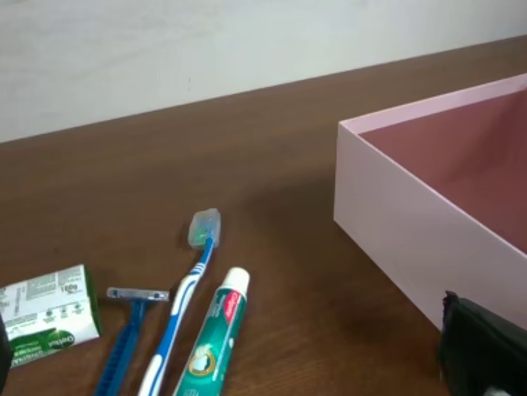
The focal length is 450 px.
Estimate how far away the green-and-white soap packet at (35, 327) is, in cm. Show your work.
Real size ~ 5.4 cm
Edges: (20, 282), (45, 357)
Size in pixels = sqrt((45 - 20)**2 + (357 - 282)**2) = 79 px
Distance = focal length * real size / size in pixels = 450 * 5.4 / 79 = 30.8 cm
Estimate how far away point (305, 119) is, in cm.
55.7
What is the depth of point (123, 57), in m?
0.579
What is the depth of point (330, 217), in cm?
39.0
